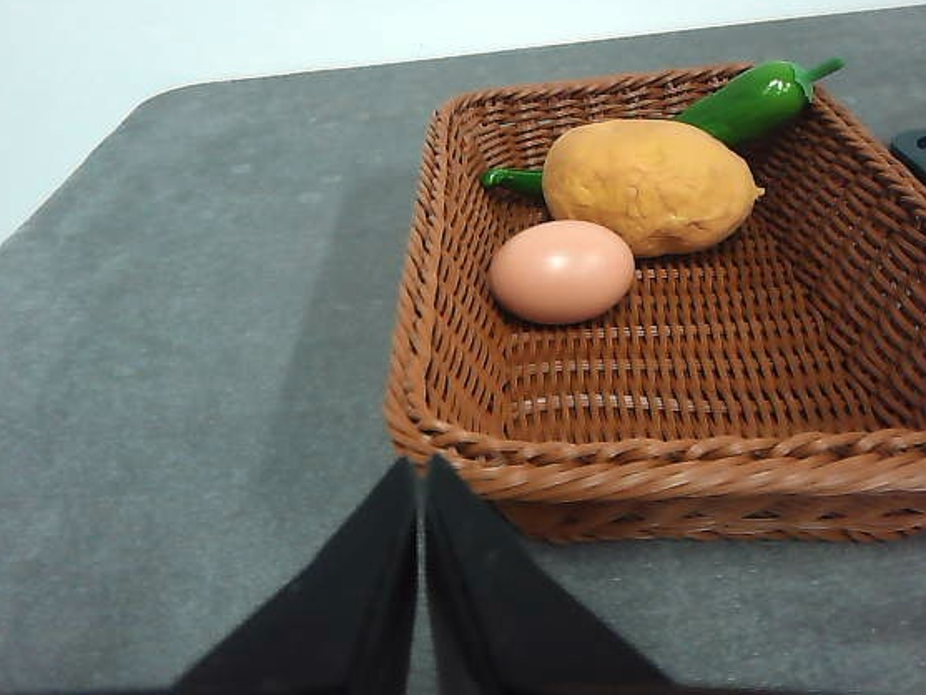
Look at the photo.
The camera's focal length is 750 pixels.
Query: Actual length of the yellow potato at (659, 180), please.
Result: About 9.2 centimeters
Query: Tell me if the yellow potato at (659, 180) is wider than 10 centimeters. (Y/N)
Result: N
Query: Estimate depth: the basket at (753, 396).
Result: About 27.9 centimeters
